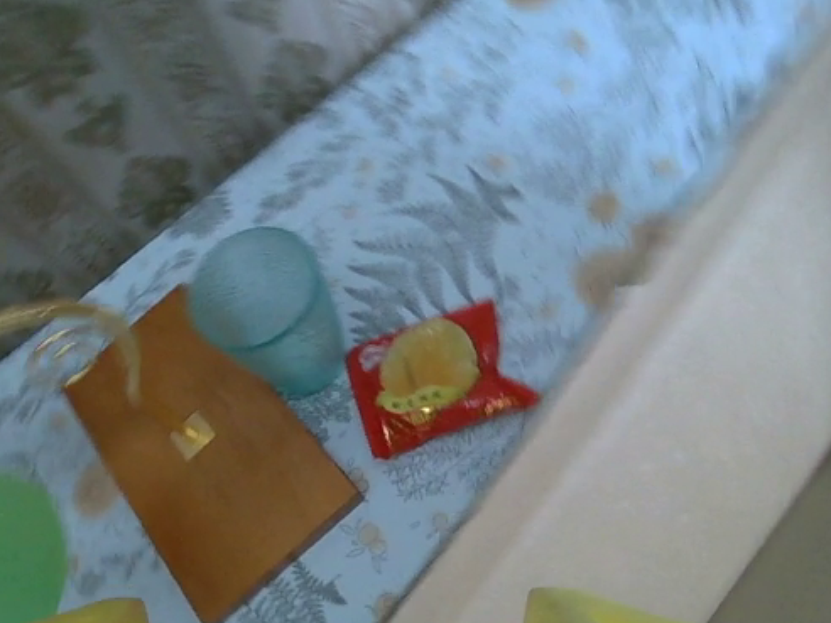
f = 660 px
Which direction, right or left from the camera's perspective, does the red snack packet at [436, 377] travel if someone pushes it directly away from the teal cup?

right

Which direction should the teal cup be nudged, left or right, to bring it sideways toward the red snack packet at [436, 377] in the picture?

right

